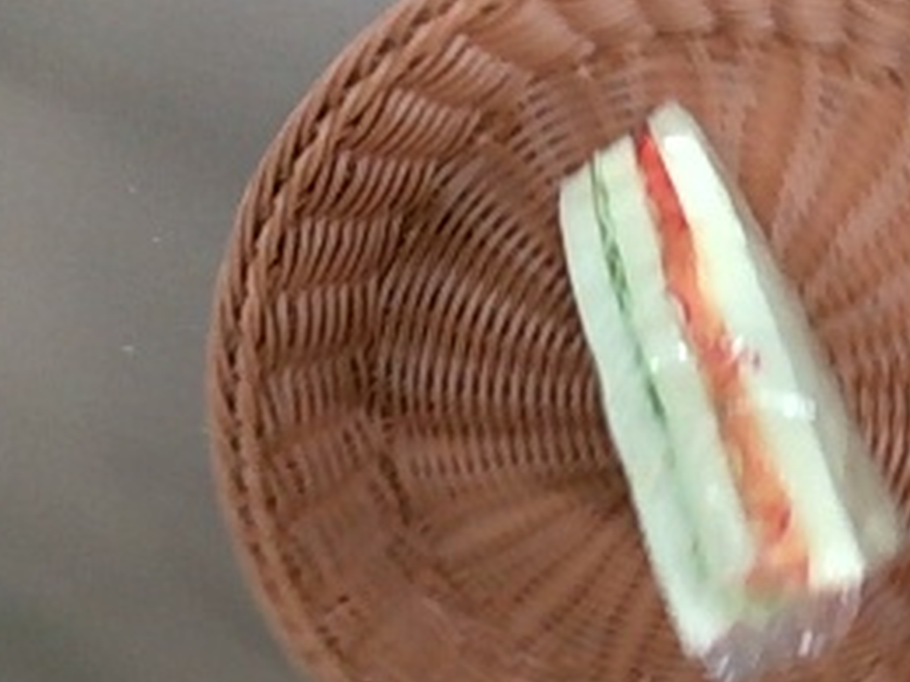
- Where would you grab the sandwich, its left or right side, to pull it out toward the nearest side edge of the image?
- Right.
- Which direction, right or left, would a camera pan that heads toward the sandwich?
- Right.
